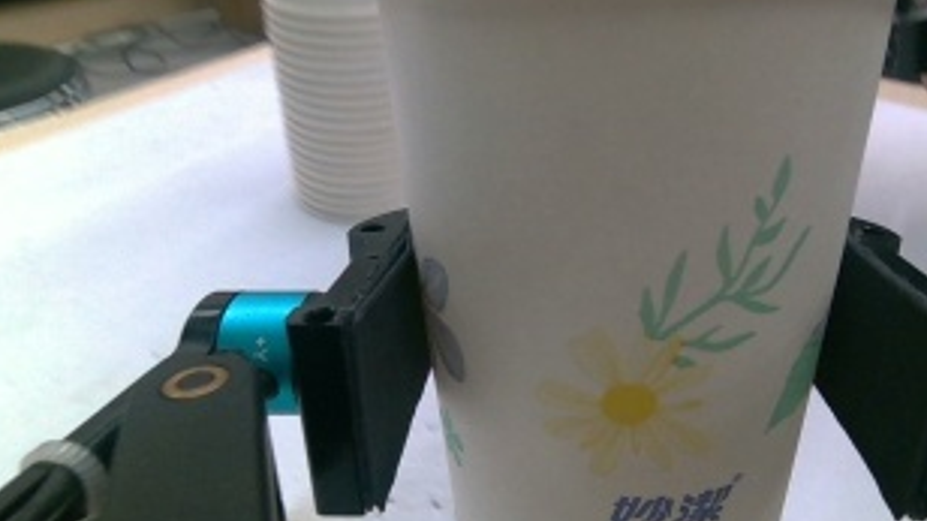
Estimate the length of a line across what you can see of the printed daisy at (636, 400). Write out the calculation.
Real size ≈ 1.6 cm
Endpoints: (543, 404), (696, 398)
Apparent size = √((696 − 543)² + (404 − 398)²) = 153 px
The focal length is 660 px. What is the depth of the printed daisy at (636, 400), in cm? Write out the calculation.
Depth = focal length × real size ÷ apparent size = 660 × 1.6 ÷ 153 = 6.9 cm
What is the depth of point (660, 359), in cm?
6.6
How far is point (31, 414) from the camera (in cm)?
21.2
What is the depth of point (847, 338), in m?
0.09
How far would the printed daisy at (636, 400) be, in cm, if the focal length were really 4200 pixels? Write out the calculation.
Depth = focal length × real size ÷ apparent size = 4200 × 1.6 ÷ 153 = 43.9 cm
